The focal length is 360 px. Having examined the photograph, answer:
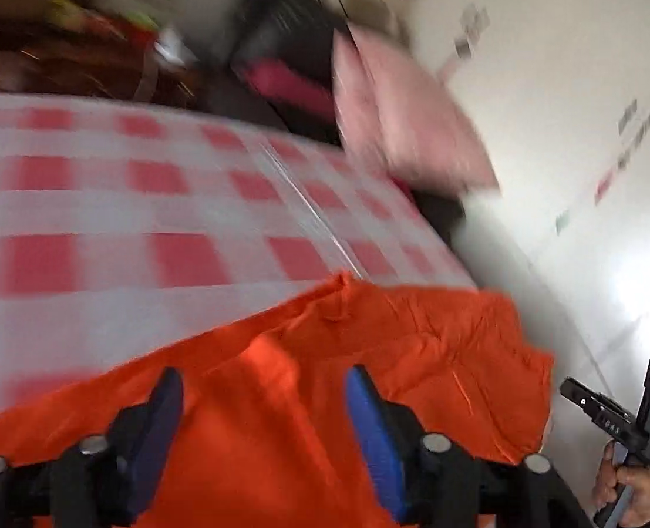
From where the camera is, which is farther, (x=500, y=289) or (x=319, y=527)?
(x=500, y=289)

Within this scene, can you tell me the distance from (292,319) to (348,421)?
8.9 centimetres

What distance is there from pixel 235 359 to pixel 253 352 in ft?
0.049

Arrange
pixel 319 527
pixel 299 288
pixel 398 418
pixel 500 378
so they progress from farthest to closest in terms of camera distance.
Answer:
1. pixel 500 378
2. pixel 299 288
3. pixel 319 527
4. pixel 398 418

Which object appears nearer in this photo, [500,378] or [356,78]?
[500,378]

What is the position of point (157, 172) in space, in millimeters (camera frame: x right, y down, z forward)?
(-159, -90, 314)

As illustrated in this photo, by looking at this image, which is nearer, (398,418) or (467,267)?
(398,418)

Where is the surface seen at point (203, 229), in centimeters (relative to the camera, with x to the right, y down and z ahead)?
(-10.2, -3.0, 29.5)

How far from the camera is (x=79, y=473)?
0.180ft

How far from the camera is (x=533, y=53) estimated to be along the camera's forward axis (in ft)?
3.415

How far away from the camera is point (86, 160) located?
271mm

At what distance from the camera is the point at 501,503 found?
66mm

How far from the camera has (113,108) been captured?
35.9 centimetres

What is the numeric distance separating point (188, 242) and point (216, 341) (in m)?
0.092

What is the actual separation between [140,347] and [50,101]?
1.119 feet

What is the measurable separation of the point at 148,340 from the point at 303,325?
11.7cm

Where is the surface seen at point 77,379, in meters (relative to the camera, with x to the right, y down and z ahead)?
(-0.129, 0.061, 0.151)

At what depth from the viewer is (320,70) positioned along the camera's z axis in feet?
3.675

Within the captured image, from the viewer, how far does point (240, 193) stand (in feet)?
1.204

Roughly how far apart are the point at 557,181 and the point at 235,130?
41.88 inches

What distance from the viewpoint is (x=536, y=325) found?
105.2cm

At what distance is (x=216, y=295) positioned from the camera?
252 millimetres

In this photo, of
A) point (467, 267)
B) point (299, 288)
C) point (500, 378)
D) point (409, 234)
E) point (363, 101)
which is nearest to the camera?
point (299, 288)
